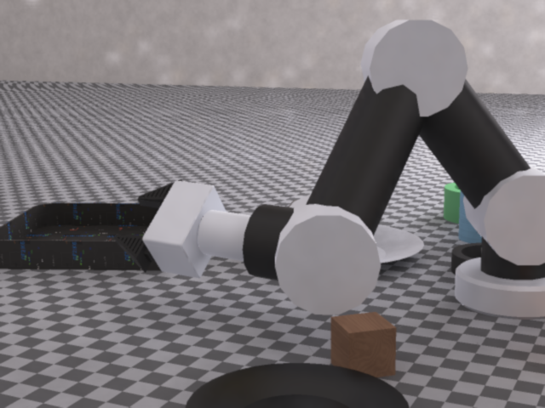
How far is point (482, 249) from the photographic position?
911 mm

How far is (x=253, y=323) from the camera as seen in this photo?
2.836 feet

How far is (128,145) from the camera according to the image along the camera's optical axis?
7.012ft

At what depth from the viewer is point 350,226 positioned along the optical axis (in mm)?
756

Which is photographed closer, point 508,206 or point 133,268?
point 508,206

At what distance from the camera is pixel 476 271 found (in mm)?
915

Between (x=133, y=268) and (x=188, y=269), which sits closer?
(x=188, y=269)

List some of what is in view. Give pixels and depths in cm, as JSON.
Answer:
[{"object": "block", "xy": [364, 343], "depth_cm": 72.0}]

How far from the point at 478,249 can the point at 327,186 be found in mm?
341

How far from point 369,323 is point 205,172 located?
103.8cm

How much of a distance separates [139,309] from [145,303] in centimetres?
2.3

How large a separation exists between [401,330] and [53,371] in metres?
0.33

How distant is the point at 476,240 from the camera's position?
116.2 cm

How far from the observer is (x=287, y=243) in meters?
0.76

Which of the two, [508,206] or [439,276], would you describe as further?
[439,276]

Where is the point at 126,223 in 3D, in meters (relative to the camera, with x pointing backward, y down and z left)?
(-1.274, 0.030, 0.218)

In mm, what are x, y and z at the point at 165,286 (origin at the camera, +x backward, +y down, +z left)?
(-987, 96, 124)

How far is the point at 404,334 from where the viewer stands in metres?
0.83
